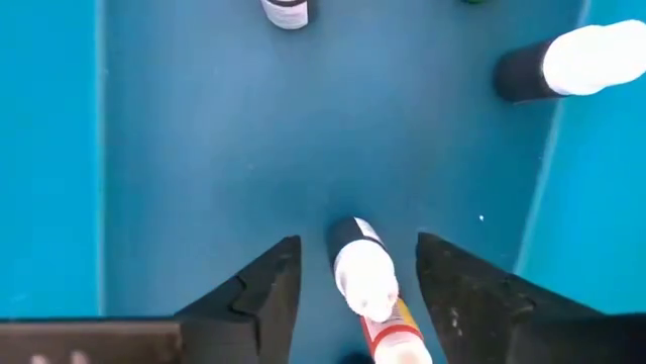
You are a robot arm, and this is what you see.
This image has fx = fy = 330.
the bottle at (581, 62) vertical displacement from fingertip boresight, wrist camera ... up by 57 millimetres
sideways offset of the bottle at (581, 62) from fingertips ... right by 54 millimetres
